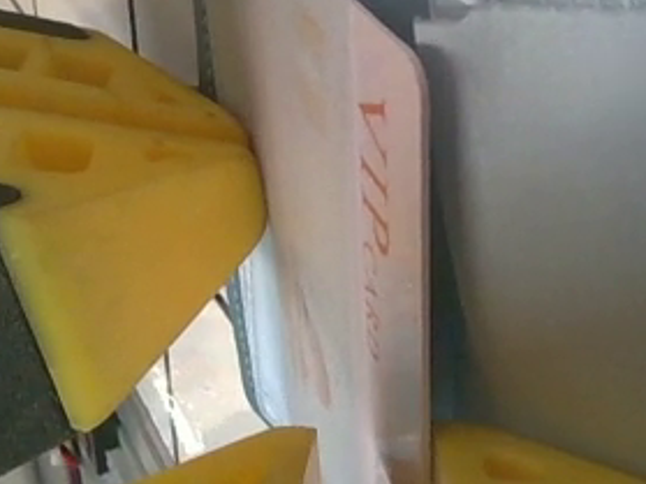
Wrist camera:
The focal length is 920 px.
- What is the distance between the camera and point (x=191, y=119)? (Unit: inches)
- Depth: 5.2in.
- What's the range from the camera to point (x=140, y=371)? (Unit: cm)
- 12.4cm, roughly.
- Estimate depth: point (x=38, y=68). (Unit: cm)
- I'd say 13.6cm.
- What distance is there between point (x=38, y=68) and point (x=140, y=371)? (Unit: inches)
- Roughly 1.9in in a straight line.
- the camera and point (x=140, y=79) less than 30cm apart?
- Yes
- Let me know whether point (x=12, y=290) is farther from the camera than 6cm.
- Yes
